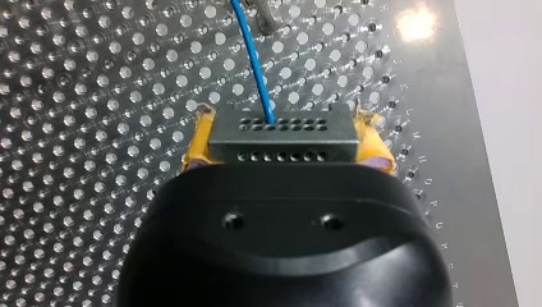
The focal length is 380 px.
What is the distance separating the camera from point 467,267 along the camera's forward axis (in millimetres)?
331

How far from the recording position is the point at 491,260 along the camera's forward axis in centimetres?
32.8

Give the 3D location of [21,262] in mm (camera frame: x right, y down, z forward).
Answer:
(-228, 96, 351)

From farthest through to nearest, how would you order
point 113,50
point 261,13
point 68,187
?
point 68,187 → point 113,50 → point 261,13

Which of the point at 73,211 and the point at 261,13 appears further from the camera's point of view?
the point at 73,211

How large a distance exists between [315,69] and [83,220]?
237 mm

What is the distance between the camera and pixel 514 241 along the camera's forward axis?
32.7cm

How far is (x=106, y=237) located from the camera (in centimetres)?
34.0

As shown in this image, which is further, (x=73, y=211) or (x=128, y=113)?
(x=73, y=211)

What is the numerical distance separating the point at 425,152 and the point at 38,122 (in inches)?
12.48

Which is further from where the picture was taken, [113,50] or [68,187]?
[68,187]

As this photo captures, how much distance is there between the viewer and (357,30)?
289 millimetres

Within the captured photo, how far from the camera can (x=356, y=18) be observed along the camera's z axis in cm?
28.8

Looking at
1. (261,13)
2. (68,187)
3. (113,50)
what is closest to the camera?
(261,13)

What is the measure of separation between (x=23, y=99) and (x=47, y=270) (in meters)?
0.156

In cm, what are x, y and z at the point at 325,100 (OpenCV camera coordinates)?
(4.4, -4.5, 30.3)

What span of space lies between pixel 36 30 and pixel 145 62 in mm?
88

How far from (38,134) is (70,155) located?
0.031 m

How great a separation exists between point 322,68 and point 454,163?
0.429 feet

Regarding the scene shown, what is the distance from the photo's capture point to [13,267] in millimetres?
353

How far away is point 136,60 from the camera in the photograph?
30.3 centimetres

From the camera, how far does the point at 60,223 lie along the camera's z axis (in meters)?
0.339

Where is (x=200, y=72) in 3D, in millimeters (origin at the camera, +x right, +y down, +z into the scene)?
(-55, -67, 303)
